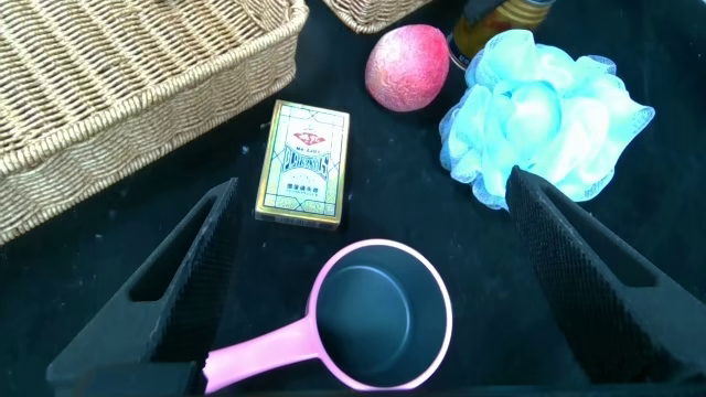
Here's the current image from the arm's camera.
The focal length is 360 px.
Looking at the picture, what's the actual width of the card box?

60 millimetres wide.

What is the distance between the camera and the card box?

Looks like 266 millimetres.

